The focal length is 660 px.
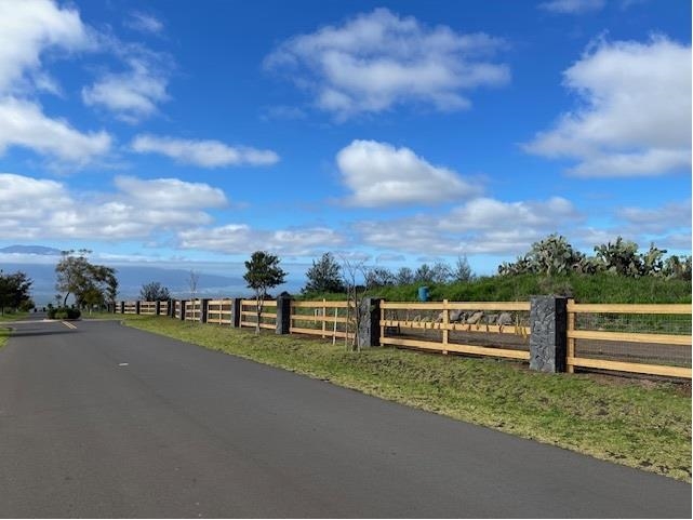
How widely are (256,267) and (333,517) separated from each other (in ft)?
147

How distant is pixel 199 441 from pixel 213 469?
3.90 feet

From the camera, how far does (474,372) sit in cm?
1306

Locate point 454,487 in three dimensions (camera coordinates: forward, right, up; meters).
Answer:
(5.61, 0.92, -1.93)

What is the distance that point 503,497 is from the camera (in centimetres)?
536

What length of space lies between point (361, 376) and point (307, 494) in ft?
25.3

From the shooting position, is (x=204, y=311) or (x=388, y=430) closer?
(x=388, y=430)

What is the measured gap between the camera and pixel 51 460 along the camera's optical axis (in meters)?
6.46

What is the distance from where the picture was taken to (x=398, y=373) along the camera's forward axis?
13750 millimetres

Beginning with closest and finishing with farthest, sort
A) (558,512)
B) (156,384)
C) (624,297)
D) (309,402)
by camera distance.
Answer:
1. (558,512)
2. (309,402)
3. (156,384)
4. (624,297)

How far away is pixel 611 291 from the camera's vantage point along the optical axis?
23.8 meters

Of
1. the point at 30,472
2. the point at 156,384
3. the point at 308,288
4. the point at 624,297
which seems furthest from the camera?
the point at 308,288

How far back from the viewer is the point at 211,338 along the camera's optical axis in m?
23.6

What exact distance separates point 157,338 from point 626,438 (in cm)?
1937

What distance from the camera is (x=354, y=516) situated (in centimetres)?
487

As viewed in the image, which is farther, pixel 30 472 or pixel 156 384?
pixel 156 384

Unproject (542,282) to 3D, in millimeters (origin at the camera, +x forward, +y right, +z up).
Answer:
(25219, 7495, -870)

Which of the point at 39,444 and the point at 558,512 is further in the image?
the point at 39,444

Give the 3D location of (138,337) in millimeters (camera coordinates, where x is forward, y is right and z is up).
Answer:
(24641, -7768, -2913)

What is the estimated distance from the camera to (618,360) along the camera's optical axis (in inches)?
471

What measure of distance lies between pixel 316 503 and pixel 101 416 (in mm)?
4568

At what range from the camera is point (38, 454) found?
6.66 m

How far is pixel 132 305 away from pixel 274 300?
4088 cm
